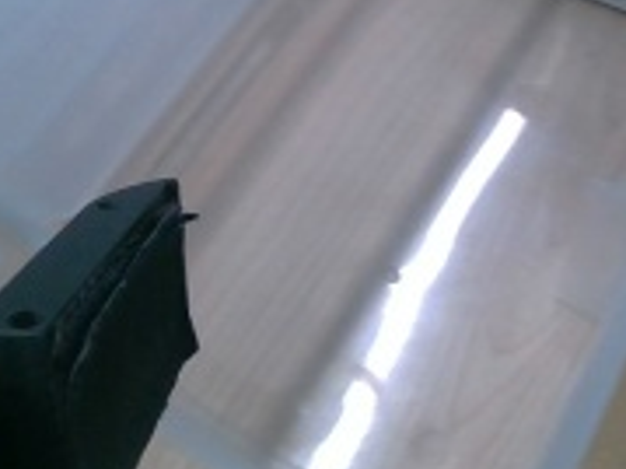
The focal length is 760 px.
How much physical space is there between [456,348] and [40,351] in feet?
0.673

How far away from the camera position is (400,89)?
0.299m

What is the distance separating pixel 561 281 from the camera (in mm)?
258

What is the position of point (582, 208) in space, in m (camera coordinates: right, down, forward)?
(0.097, -0.009, 0.266)

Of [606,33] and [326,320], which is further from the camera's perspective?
[606,33]

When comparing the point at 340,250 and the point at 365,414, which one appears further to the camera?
the point at 340,250

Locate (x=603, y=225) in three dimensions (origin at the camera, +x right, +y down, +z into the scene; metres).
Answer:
(0.103, -0.003, 0.263)

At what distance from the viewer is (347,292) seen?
27.1 cm

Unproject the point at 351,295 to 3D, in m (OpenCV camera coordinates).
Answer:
(0.014, 0.021, 0.270)

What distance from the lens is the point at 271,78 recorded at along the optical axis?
31.2 centimetres

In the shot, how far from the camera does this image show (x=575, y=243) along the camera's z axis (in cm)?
26.2

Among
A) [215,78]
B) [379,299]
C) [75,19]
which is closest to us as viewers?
[379,299]

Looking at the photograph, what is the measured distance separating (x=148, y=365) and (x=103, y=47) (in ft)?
0.904

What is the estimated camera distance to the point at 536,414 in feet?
0.799

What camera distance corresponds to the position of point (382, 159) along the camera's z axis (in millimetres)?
288

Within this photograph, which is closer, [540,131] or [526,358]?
[526,358]

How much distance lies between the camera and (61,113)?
0.325m

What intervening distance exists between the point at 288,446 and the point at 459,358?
0.208 ft

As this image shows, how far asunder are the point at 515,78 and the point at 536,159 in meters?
0.037

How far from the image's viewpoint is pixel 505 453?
241 millimetres

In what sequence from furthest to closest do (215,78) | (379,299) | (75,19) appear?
(75,19) → (215,78) → (379,299)

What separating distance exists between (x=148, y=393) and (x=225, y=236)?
202 millimetres

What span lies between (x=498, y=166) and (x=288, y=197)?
0.080m
